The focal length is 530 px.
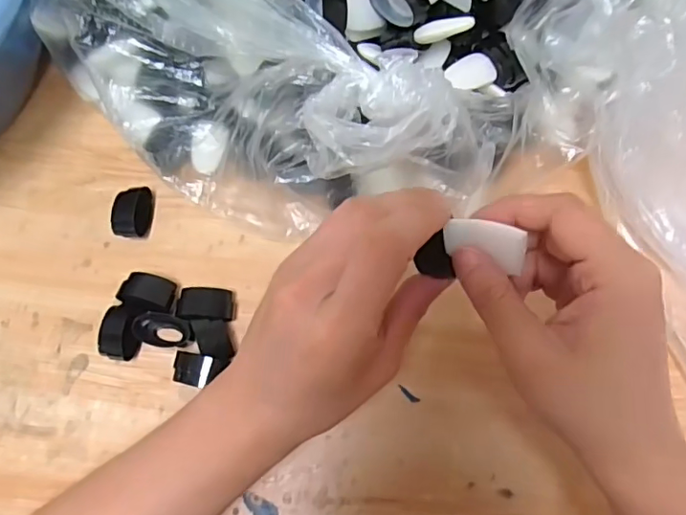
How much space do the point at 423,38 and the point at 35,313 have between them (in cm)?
29.1

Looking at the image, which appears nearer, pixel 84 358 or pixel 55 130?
pixel 84 358

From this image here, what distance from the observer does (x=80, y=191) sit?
1.191 feet

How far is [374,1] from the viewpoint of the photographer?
0.313 meters

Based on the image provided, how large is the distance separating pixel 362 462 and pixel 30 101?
345 mm

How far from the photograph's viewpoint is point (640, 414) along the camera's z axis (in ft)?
0.660

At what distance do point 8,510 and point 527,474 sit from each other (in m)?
0.293

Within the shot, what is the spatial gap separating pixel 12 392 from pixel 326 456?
0.633 feet

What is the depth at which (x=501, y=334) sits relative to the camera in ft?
0.720

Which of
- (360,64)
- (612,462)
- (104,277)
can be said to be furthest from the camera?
(104,277)

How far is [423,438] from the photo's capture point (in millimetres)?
306

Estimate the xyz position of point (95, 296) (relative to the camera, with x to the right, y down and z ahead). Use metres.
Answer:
(-0.157, 0.025, 0.338)

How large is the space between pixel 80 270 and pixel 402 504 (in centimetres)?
24.4

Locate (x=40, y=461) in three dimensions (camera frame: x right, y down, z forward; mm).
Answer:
(-175, 118, 308)

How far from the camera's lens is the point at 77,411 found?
31.8cm

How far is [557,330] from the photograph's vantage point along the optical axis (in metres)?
0.215

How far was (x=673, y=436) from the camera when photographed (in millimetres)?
206

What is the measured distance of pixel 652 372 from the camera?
20.4cm

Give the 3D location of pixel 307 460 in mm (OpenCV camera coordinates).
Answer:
(-20, 116, 305)

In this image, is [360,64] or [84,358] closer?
[360,64]

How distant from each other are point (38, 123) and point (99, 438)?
23.1cm

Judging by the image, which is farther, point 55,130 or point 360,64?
point 55,130

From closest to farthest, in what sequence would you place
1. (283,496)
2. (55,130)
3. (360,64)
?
(360,64)
(283,496)
(55,130)
